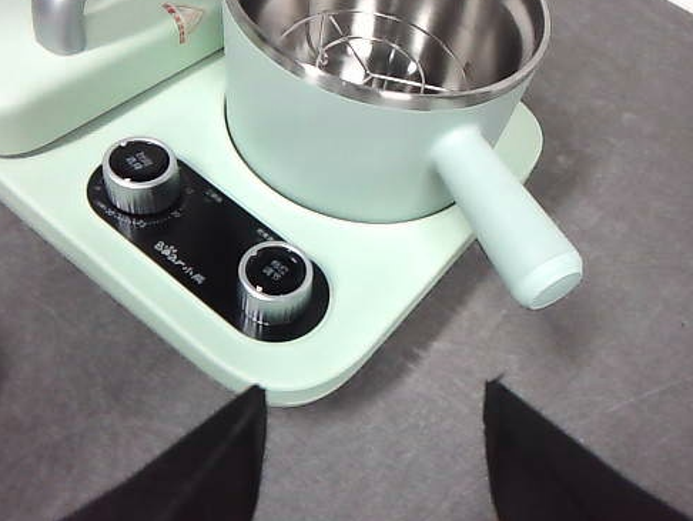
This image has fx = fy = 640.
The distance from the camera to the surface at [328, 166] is 300 mm.
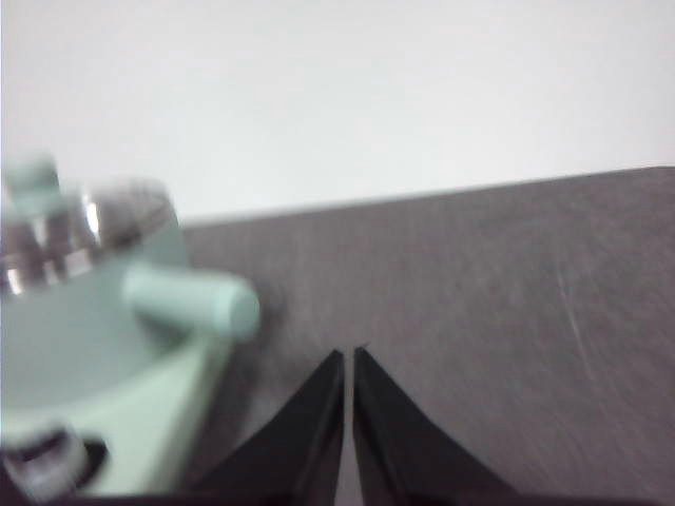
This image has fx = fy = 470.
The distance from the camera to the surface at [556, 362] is 349 mm.
